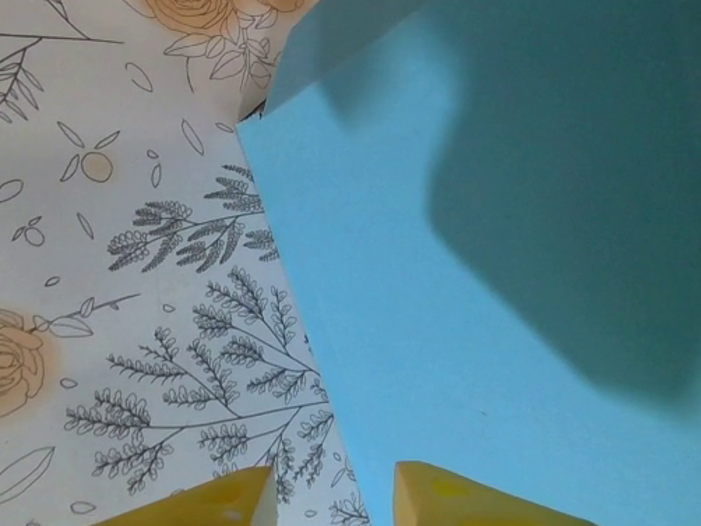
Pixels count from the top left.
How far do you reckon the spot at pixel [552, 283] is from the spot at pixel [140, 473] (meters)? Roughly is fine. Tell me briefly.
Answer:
Just about 0.13 m.
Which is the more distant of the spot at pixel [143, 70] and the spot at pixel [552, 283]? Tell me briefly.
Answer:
The spot at pixel [143, 70] is the farther one.
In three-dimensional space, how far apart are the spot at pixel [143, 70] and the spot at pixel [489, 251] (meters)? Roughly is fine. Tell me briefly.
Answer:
Just about 0.13 m.
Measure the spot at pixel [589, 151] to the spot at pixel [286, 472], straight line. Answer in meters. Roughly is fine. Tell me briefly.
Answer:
It's about 0.16 m.
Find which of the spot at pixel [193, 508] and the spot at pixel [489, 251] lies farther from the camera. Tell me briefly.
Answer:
The spot at pixel [489, 251], it's more distant.
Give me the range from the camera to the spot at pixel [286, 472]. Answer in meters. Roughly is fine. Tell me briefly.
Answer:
It's roughly 0.20 m from the lens.
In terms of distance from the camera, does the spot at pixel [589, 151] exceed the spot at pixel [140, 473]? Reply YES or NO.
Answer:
NO.
